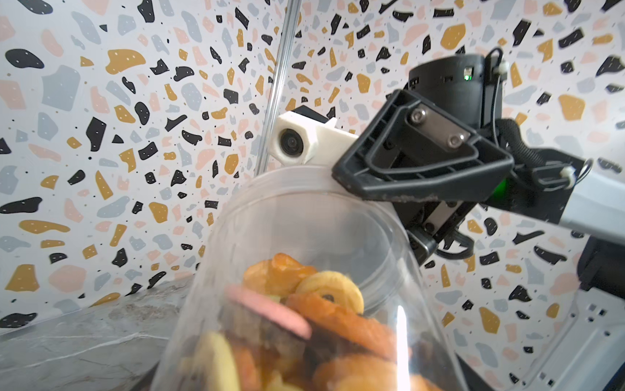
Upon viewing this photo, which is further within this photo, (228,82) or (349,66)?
(349,66)

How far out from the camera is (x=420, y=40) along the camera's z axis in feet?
2.274

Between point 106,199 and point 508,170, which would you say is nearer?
point 508,170

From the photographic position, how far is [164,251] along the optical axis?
0.652 meters

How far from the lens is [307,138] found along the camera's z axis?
0.561ft

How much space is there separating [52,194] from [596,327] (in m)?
0.852

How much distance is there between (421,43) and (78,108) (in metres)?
0.798

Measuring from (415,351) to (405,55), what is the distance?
80.2 cm

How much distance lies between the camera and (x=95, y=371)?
14.86 inches

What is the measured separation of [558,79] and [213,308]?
32.25 inches

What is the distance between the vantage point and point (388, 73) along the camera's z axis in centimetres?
72.5

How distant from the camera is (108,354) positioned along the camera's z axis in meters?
0.409

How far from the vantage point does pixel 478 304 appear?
607 mm

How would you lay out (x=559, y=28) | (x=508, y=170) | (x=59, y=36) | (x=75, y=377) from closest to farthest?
(x=508, y=170) → (x=75, y=377) → (x=59, y=36) → (x=559, y=28)

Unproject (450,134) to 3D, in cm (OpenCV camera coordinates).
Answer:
(6.4, -2.6, 11.5)

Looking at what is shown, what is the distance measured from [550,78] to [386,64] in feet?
1.245

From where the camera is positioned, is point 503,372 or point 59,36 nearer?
point 59,36

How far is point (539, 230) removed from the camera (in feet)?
1.838

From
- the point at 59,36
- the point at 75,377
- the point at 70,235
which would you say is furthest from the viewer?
the point at 70,235

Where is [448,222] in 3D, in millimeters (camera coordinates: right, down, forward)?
(85, 16, 152)

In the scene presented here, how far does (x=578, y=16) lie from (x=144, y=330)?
1.119 m

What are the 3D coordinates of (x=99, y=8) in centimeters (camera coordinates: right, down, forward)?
(-36.9, -30.2, 43.8)

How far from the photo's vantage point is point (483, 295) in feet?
1.981
